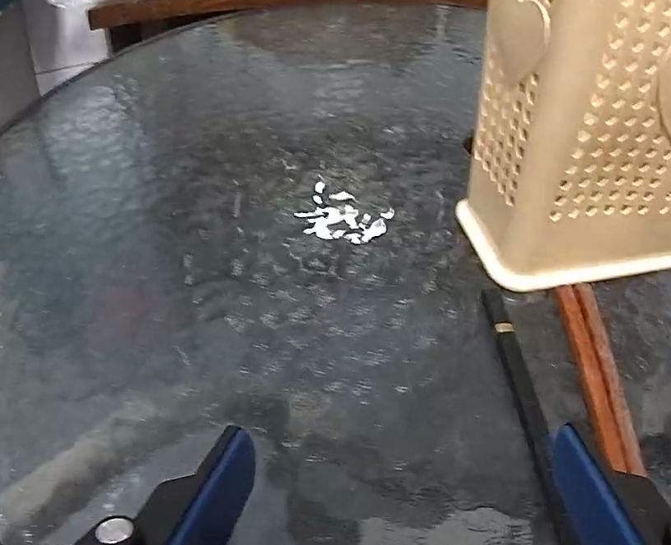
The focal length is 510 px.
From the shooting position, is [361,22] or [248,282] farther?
[361,22]

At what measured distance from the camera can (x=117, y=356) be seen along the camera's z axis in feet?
0.59

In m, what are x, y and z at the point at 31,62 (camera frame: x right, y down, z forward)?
(-0.582, -0.391, 0.758)

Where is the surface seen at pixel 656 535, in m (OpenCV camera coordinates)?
(0.052, 0.044, 0.063)

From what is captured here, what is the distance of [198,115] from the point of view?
326 mm

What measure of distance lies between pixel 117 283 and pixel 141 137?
0.14 meters

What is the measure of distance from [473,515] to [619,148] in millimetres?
137

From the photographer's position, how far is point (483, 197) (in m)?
0.21

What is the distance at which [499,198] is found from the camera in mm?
193

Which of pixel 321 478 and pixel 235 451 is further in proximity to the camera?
pixel 321 478

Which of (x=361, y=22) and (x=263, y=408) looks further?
(x=361, y=22)

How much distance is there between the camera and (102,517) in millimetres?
134

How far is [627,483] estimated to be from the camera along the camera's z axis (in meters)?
0.08

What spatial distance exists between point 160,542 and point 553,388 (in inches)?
5.62

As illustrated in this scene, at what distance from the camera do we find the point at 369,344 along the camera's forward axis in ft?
0.60

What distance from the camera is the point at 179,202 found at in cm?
25.1

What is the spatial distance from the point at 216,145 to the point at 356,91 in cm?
11.5
